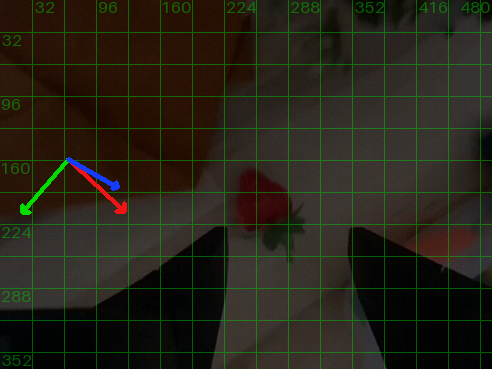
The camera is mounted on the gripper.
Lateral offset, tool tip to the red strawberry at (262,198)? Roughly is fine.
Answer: 9mm to the left.
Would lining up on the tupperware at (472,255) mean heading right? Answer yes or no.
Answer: Yes.
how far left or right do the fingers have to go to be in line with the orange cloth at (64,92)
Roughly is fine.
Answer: 102mm to the left.
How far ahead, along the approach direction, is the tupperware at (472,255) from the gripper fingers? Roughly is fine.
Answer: 48mm.
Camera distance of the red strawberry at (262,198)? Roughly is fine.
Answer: 176mm.
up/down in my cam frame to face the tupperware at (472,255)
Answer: Down.
